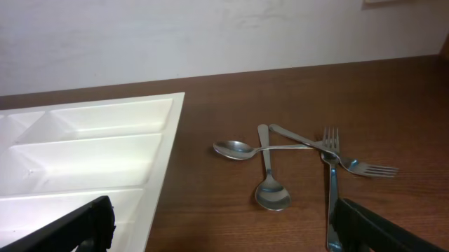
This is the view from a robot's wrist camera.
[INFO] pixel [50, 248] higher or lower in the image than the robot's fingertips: lower
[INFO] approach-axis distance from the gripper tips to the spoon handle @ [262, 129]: 28.5 centimeters
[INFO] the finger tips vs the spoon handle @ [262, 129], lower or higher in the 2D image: lower
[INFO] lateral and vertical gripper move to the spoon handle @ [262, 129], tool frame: right 6.8 centimeters, then down 9.9 centimeters
